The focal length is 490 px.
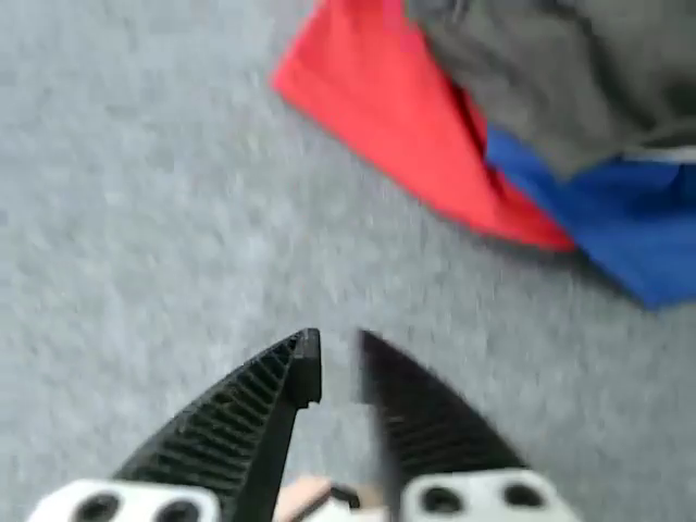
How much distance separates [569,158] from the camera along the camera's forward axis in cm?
16.3

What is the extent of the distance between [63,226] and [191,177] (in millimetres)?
64

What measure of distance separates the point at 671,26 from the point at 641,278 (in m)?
0.097

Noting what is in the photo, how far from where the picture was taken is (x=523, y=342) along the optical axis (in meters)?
0.227

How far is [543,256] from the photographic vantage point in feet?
0.732

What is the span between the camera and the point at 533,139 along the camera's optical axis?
170 mm

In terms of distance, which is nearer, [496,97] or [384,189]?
[496,97]

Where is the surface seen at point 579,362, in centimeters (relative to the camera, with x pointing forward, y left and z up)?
(22.7, -11.1, -4.9)

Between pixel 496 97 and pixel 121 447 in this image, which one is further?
pixel 121 447

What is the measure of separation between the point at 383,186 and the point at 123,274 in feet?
0.417

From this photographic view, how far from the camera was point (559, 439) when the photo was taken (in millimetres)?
230

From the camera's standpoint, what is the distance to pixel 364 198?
0.735 feet

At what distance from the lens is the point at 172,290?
23.1 centimetres

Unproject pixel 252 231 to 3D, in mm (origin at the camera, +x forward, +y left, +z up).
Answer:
(227, 38, 11)

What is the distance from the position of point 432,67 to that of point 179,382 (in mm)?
180

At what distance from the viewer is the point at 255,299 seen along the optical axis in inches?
9.03

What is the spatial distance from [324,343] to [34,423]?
0.146 meters

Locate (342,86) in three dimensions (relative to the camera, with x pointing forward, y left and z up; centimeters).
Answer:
(21.3, -0.2, 7.3)

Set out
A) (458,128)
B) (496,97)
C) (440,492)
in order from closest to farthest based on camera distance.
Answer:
(440,492) < (496,97) < (458,128)

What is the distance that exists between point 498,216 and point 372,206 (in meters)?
0.055

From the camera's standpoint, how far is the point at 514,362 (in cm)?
22.8

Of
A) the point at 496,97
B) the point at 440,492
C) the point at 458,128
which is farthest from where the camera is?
the point at 458,128

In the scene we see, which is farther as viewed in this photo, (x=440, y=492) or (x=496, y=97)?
(x=496, y=97)
